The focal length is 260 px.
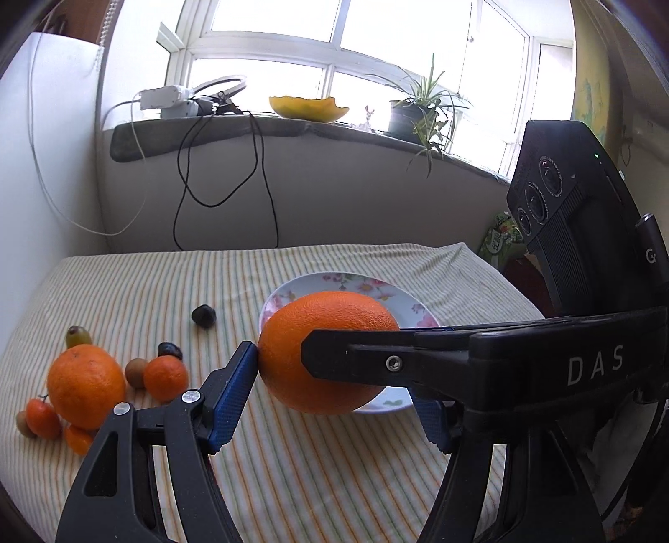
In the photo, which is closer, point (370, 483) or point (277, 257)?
point (370, 483)

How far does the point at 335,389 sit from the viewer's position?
9.5 cm

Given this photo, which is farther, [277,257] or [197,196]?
[197,196]

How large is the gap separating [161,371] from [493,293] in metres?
0.477

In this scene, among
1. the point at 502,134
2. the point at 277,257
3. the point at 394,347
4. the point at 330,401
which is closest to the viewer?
the point at 394,347

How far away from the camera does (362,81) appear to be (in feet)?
3.470

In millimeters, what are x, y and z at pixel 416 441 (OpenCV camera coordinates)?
(72, 137, 171)

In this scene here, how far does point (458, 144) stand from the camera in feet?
4.905

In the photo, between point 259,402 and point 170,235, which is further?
point 170,235

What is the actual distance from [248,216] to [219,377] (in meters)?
0.503

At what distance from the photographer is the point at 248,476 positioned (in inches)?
5.11

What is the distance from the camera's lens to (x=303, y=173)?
52.1cm

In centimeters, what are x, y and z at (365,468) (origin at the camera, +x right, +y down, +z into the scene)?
(2.7, 14.1, 14.9)

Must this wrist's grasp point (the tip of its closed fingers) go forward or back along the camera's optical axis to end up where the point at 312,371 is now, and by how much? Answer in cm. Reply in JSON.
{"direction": "back", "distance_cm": 4.5}

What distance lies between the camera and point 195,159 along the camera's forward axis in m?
0.417

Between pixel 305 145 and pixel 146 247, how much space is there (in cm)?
42.2

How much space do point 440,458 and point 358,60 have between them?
149.7 centimetres

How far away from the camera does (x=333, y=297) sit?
0.117 metres

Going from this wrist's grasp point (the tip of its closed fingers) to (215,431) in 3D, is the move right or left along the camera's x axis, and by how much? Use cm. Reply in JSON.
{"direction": "left", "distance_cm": 3.3}

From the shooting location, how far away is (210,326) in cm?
24.0

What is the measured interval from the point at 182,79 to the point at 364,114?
94.3 cm

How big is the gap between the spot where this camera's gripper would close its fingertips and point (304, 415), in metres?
0.093

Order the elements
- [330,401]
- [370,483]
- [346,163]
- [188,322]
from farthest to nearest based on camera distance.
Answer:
[346,163]
[188,322]
[370,483]
[330,401]

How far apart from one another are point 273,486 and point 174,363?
4.60 inches

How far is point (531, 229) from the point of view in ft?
0.351

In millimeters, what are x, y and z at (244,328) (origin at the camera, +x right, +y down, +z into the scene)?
(-87, 53, 248)

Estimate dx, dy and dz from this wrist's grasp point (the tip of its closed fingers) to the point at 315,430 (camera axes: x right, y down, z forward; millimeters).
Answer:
(-11, 84, 42)
